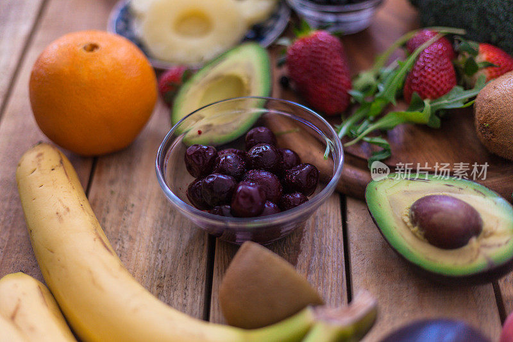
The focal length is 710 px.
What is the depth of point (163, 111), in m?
0.516
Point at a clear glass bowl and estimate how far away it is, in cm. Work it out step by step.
Position in the image: (232, 135)
Endpoints: (156, 170), (342, 151)
Apparent size = sqrt((342 - 156)^2 + (170 - 151)^2) = 187 px
True size: about 11.6 cm
Depth = focal length * true size / apparent size = 710 * 11.6 / 187 = 44.0 cm
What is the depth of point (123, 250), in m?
0.419
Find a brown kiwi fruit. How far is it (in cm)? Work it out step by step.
Position in the image: (263, 289)
Endpoints: (220, 285), (318, 294)
Apparent size = sqrt((318 - 220)^2 + (294 - 285)^2) = 98 px
True size: about 4.8 cm
Depth = focal length * true size / apparent size = 710 * 4.8 / 98 = 34.8 cm
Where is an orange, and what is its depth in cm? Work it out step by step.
Position in the image: (92, 92)
Endpoints: (30, 91), (156, 94)
Apparent size = sqrt((156 - 30)^2 + (94 - 91)^2) = 126 px
True size: about 7.8 cm
Depth = focal length * true size / apparent size = 710 * 7.8 / 126 = 44.0 cm
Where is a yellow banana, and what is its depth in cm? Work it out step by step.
Position in the image: (100, 267)
Endpoints: (16, 177), (298, 339)
Apparent size = sqrt((298 - 16)^2 + (339 - 177)^2) = 325 px
True size: about 16.8 cm
Depth = focal length * true size / apparent size = 710 * 16.8 / 325 = 36.7 cm
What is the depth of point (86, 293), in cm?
35.8
